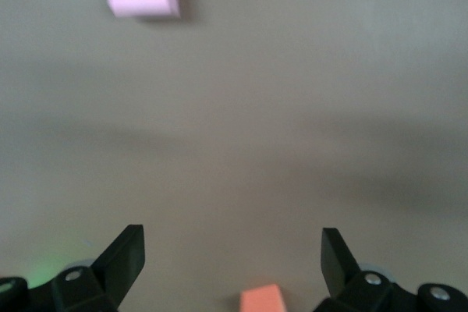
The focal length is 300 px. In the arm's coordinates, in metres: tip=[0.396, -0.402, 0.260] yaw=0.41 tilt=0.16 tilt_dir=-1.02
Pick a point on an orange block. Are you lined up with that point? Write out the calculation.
Orange block: at (260, 298)
Where the gripper would land: (239, 126)
Gap right in the picture ≈ 0.024 m
Gap up in the picture ≈ -0.275 m
Picture right, in the arm's axes = (cos(yaw), sin(yaw)) = (cos(0.41), sin(0.41)) = (0.917, 0.399)
Picture up, in the arm's axes = (-sin(yaw), cos(yaw)) = (-0.399, 0.917)
Move = gap right × picture right + gap up × picture up = 0.024 × (0.917, 0.399) + (-0.275) × (-0.399, 0.917) = (0.132, -0.243) m
Goal = tip + move = (0.396, -0.402) + (0.132, -0.243) = (0.528, -0.645) m
Distance to move = √(0.132² + (-0.243)²) = 0.277 m
Lined up (within 0.02 m)? 0.277 ≥ 0.02, so no
